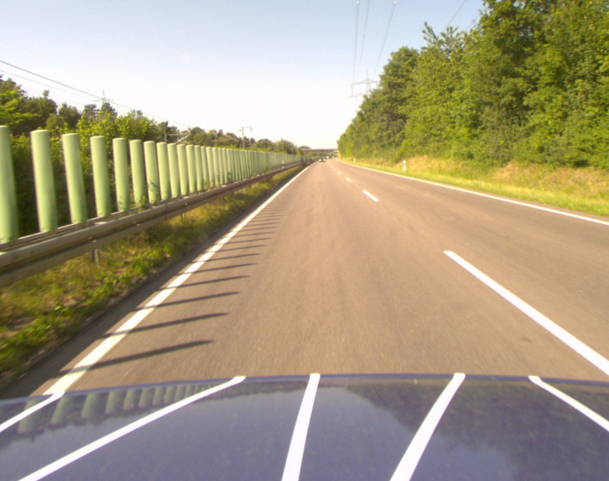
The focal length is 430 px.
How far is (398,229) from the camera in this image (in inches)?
378

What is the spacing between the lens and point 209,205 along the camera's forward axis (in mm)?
11274

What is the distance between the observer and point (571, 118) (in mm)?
16358

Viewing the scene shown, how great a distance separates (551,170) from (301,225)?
497 inches

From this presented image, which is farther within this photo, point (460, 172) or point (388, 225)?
point (460, 172)

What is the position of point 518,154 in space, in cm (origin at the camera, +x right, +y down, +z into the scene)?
(1055, -422, 2032)

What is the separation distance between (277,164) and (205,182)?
1981cm

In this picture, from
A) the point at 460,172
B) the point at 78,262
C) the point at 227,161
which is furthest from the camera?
the point at 460,172

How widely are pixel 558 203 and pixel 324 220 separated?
22.1ft

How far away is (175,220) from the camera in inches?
338

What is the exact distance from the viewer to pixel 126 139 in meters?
13.0

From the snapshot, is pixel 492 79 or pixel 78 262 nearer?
pixel 78 262

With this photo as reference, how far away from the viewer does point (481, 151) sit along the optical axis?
2445 centimetres

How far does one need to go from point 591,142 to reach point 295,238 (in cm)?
1247

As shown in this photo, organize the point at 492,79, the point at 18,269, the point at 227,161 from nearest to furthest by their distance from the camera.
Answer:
the point at 18,269 → the point at 227,161 → the point at 492,79

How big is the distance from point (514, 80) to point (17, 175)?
21985 mm

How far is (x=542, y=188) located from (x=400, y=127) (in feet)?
118

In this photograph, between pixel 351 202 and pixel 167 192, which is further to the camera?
pixel 351 202

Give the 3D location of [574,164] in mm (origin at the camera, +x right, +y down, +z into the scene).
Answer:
(10026, -2801, 15317)

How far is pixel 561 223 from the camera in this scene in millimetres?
9469

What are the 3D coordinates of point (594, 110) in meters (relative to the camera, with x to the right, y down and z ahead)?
(10.57, -4.67, 14.62)

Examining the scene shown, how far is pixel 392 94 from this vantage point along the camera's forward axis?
4778cm

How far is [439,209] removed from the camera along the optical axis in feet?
41.4
